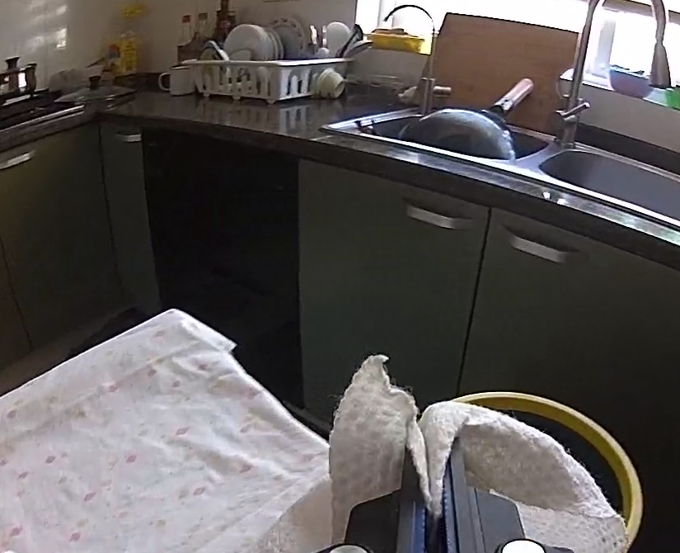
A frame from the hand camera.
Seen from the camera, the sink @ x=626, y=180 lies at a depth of 93.2 centimeters.
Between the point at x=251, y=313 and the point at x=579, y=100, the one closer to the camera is the point at x=579, y=100.
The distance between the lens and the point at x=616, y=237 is 63.6 centimeters.
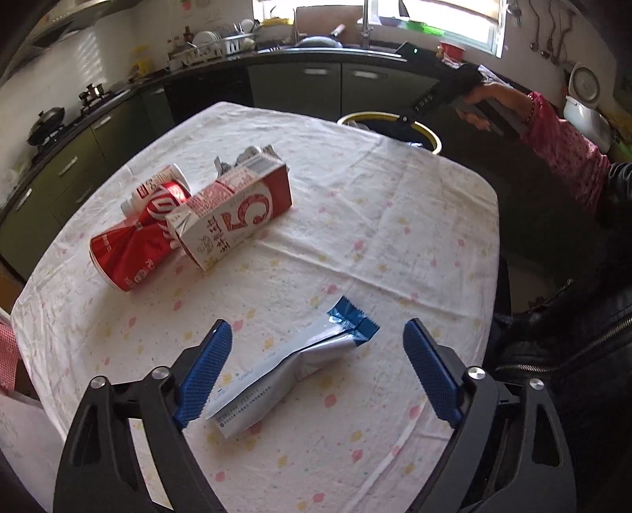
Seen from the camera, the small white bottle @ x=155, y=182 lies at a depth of 22.1 centimeters.
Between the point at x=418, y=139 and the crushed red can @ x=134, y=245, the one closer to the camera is the crushed red can @ x=134, y=245.
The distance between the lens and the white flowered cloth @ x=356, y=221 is 23.0 centimeters.
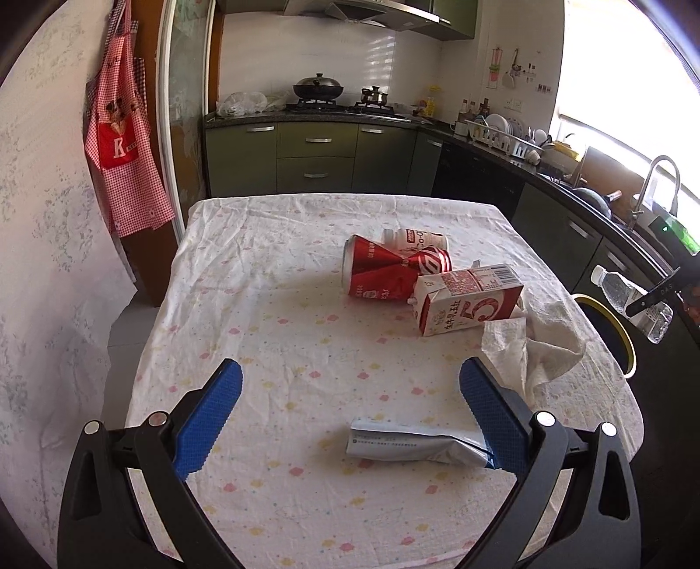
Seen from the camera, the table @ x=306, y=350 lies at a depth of 23.4 centimeters.
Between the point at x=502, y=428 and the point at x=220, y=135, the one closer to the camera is the point at x=502, y=428.
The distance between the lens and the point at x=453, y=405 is 20.2 centimeters.
